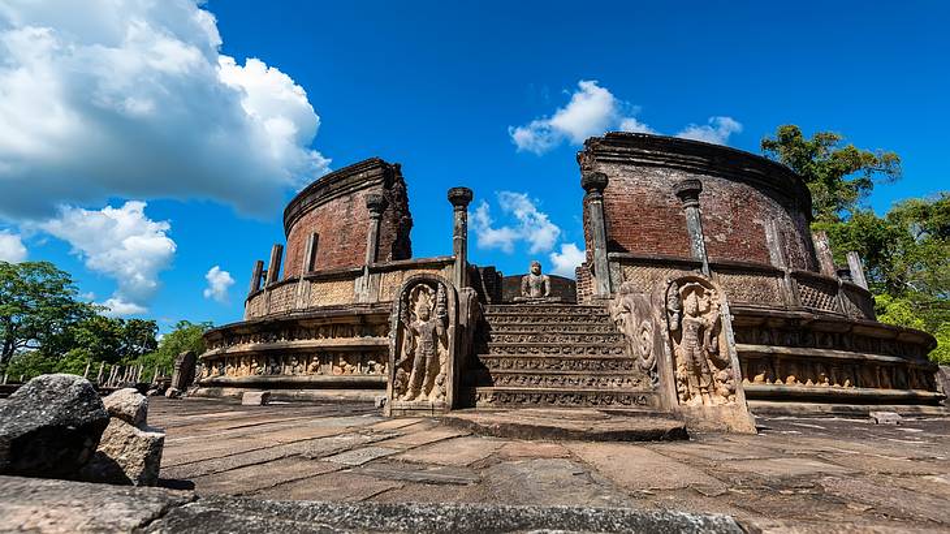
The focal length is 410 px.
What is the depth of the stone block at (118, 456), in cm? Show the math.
Edge pixels: (84, 469), (158, 482)
Real size ~ 26.1 cm
Size in the image = sqrt((158 - 84)**2 + (482 - 469)**2) = 75 px
Depth = focal length * real size / size in the image = 410 * 26.1 / 75 = 142.7 cm
